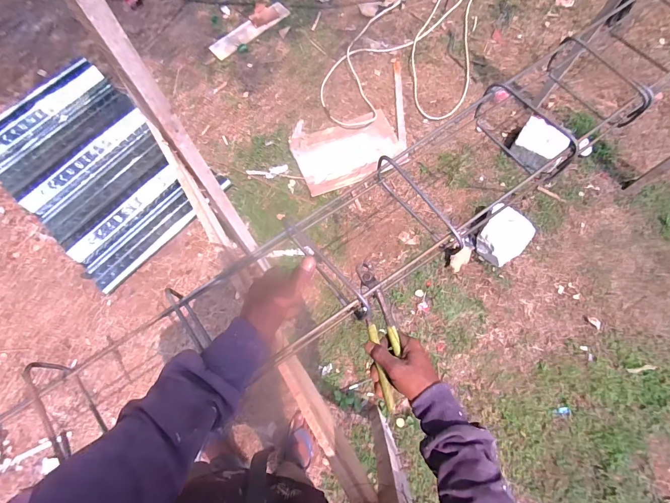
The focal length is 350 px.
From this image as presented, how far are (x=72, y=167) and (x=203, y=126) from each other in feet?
2.014

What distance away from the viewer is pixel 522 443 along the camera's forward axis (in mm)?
1238

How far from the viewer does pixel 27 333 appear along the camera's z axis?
1.360 m

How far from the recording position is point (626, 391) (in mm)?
1300

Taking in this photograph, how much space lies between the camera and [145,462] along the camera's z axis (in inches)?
12.09

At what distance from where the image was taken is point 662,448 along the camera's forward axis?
1.219 metres

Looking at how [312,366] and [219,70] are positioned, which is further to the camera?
[219,70]

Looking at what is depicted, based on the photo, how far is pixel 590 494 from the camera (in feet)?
3.825

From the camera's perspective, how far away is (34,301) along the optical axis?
1393mm

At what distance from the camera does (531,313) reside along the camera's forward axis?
139.2cm

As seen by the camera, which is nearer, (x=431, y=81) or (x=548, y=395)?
(x=548, y=395)

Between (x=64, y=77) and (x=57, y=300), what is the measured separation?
1113 mm

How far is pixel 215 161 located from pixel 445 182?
1063 mm

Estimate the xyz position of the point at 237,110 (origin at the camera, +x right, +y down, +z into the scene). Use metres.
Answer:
(-0.483, -0.696, 1.718)

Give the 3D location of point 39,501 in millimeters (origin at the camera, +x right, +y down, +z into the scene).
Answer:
(-229, 193, 269)

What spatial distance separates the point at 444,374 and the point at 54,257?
1.669 metres

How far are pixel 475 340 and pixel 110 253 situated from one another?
153.6 centimetres

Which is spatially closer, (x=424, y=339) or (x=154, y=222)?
(x=424, y=339)

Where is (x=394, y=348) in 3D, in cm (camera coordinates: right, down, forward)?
(8.7, 14.1, 51.0)

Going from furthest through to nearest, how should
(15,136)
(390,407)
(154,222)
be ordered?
(15,136)
(154,222)
(390,407)

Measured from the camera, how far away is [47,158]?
162.7 centimetres

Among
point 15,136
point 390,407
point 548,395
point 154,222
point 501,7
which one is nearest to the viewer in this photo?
point 390,407

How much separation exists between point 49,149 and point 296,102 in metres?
1.180
